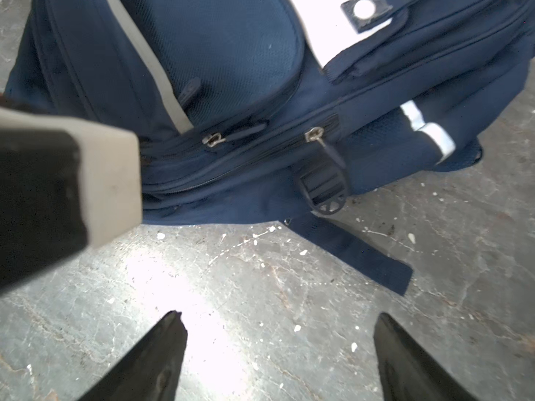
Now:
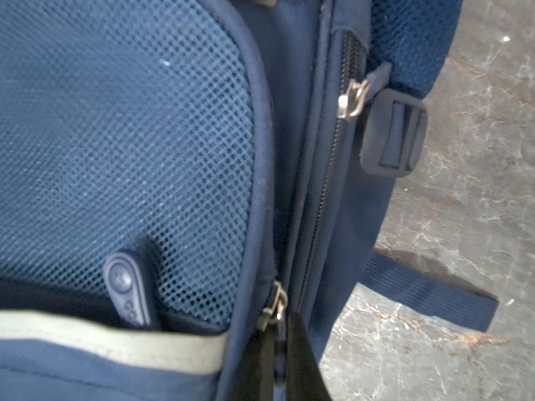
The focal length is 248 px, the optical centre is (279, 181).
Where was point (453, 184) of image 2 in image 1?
[505, 203]
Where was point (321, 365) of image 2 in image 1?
hidden
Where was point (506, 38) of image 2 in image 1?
out of view
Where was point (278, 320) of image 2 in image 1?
moved
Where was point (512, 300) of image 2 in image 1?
out of view
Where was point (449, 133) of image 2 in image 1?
[498, 166]
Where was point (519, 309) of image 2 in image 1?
out of view
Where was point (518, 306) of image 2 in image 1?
out of view
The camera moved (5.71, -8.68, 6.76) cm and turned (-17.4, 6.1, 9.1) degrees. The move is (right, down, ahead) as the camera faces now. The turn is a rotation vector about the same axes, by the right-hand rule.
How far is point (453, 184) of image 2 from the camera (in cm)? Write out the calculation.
Same point in image 1: (505, 203)
Lens distortion: small
Corrected for the turn = (505, 203) rotated by (17.4, -6.1, -9.1) degrees = (463, 96)
Disparity in y = 96 − 184 = -88 px
Pixels from centre = 96 − 181 = -85 px
Depth = (focal length × move down − pixels from centre × move ahead) / disparity = (248 × (-8.68) − (-85) × 6.76) / (-88) = (-2152.64 − (-574.6)) / (-88) = -1578.04 / (-88) = 17.9 cm
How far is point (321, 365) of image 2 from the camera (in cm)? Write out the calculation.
Same point in image 1: hidden, so can't triangulate
Depth by eye ≈ 18.3 cm
